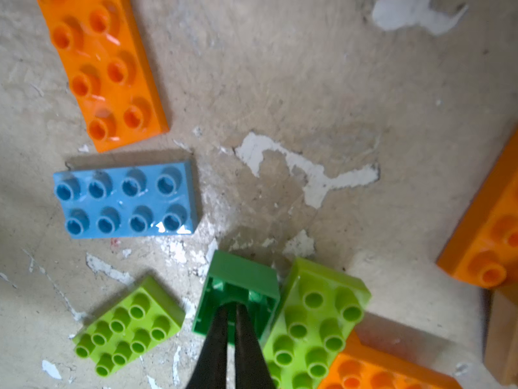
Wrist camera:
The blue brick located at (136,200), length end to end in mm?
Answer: 65 mm
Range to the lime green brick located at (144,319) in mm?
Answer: 119 mm
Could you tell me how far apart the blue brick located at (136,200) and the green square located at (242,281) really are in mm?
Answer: 58 mm
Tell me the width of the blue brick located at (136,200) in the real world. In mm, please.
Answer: 31 mm
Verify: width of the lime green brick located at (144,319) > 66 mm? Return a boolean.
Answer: false
